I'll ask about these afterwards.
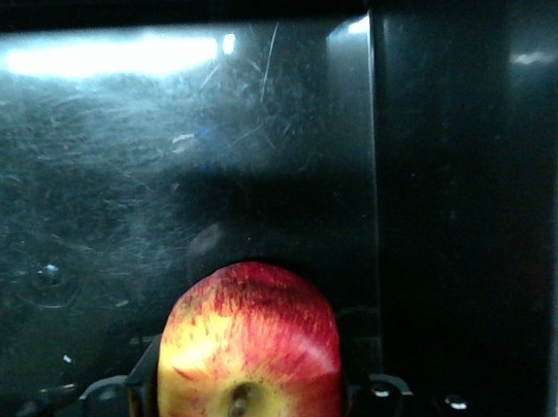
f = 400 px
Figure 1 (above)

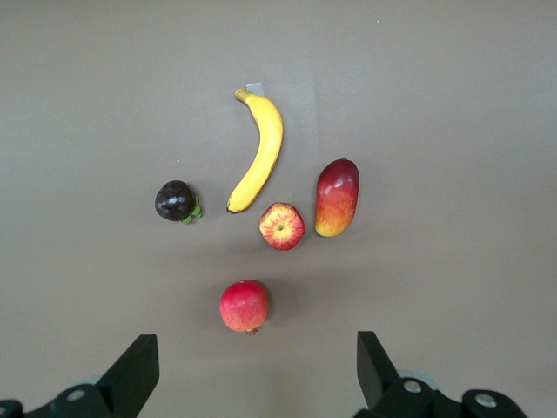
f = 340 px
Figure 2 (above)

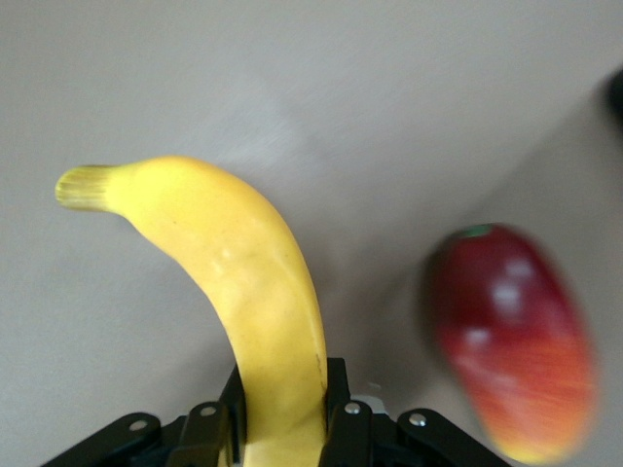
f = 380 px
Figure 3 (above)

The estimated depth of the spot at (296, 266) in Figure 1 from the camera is nineteen centimetres.
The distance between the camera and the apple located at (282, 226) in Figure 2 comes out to fifty centimetres.
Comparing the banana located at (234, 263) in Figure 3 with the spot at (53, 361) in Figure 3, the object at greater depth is the spot at (53, 361) in Figure 3.
